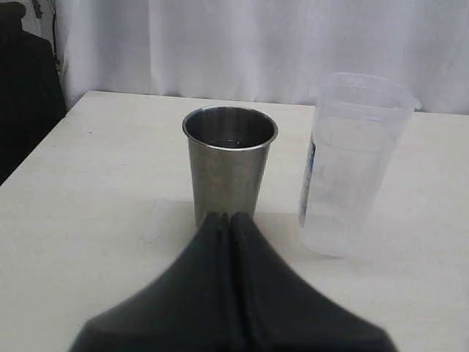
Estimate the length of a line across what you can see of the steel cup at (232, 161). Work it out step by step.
Physical span ≈ 7.3 cm
Endpoints: (190, 168), (267, 157)
Apparent span = √((267 − 190)² + (168 − 157)²) = 78 px
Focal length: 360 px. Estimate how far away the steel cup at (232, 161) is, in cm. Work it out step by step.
Depth = focal length × physical span / apparent span = 360 × 7.3 / 78 = 33.7 cm
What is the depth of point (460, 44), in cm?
63.4
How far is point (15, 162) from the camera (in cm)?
51.6
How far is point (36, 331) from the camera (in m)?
0.28
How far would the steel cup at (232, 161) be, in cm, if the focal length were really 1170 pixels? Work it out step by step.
Depth = focal length × physical span / apparent span = 1170 × 7.3 / 78 = 109.5 cm
